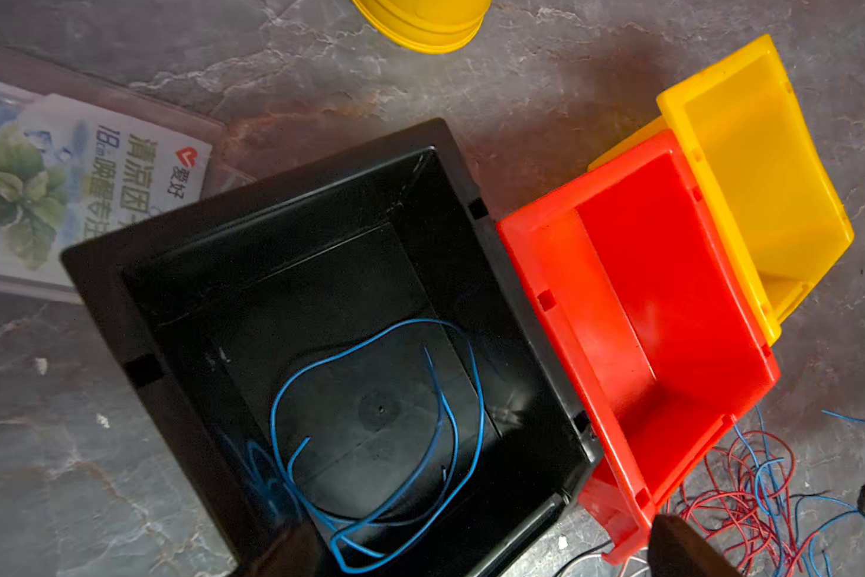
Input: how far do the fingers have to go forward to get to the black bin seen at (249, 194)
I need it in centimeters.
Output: about 6.0 centimetres
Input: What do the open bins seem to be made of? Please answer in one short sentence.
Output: The bins seem to be made of plastic.
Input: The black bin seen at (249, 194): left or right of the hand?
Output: left
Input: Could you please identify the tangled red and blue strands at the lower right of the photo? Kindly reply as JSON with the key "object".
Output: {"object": "wires"}
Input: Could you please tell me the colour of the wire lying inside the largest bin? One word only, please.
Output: Blue
